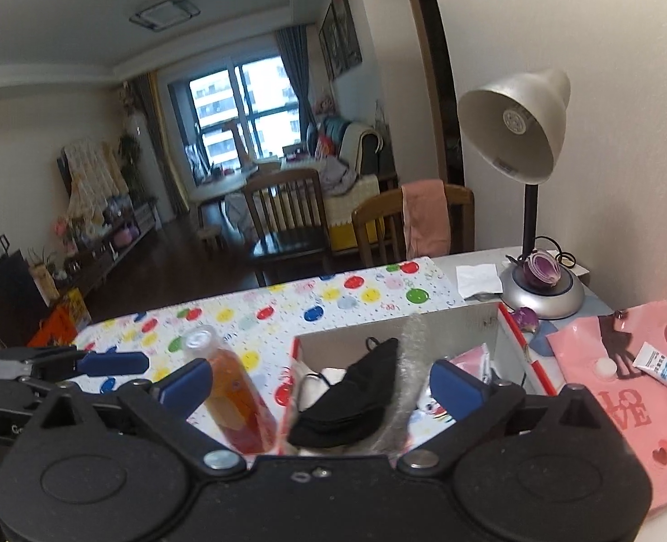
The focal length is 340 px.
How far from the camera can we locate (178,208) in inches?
177.23

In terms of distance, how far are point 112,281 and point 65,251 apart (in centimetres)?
62.2

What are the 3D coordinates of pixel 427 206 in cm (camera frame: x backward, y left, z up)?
(-108.0, -31.3, 21.3)

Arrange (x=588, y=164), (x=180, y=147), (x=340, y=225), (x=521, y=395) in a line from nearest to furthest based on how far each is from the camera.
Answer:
(x=521, y=395)
(x=588, y=164)
(x=340, y=225)
(x=180, y=147)

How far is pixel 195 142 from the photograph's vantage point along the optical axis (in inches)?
174.25

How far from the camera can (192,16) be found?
2571mm

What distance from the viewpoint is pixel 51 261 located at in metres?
2.33

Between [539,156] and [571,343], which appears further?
[571,343]

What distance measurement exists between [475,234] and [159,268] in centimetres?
289.8

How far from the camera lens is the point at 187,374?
0.11 metres

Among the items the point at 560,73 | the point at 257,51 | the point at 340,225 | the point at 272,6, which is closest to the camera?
the point at 560,73

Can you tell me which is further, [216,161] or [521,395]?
[216,161]

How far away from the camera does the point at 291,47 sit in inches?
149.59

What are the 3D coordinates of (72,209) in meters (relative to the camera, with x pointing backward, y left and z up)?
(-2.669, 2.667, 0.662)

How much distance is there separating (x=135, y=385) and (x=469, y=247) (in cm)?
121.6

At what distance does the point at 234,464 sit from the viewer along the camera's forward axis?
0.06 m

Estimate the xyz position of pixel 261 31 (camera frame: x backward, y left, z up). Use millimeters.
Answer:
(-3384, 866, 2997)

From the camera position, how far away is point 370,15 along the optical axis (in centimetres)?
156.1

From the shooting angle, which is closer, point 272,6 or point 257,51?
point 272,6

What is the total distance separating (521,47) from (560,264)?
1.609 ft

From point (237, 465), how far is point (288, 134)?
4.95 m

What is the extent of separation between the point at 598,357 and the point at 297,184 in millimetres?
1712

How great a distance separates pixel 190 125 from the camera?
14.146 feet
